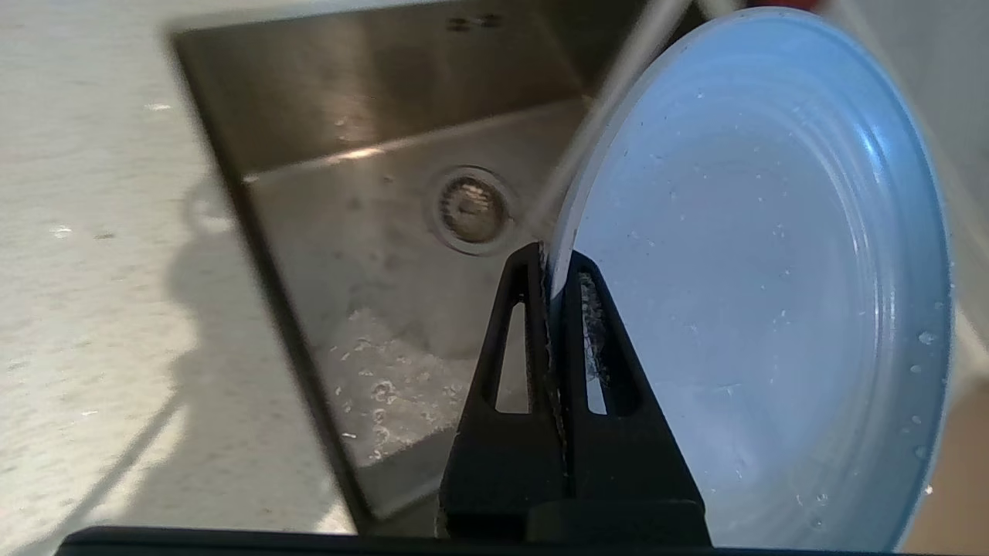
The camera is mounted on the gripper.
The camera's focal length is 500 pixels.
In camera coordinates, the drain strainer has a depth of 59.0 centimetres.
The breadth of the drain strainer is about 9.9 centimetres.
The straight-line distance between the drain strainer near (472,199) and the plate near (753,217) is 43.2 centimetres.
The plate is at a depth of 18.2 centimetres.
